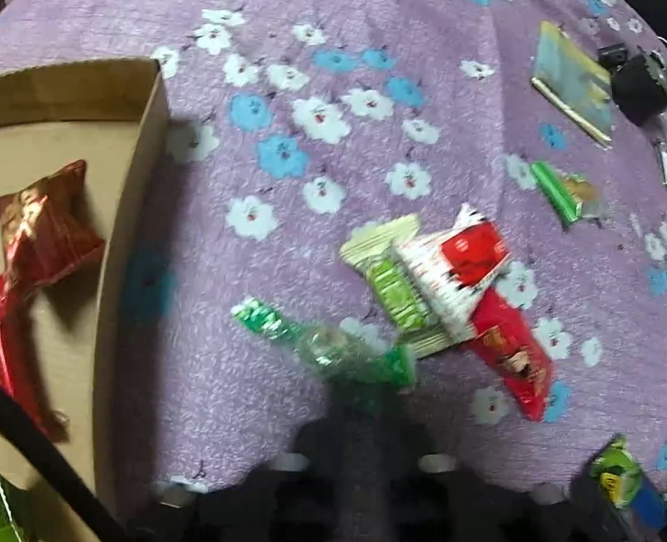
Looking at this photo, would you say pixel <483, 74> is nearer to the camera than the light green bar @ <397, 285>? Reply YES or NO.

NO

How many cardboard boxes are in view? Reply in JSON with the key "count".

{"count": 1}

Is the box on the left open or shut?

The box is open at the top.

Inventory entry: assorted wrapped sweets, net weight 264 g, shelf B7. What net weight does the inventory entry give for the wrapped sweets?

The entry gives a net weight of 264 g.

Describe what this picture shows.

Several wrapped sweets or snacks lie on a purple cloth with white and blue flowers, next to an open cardboard box holding shiny red packets, with a dark gripper at the bottom edge.

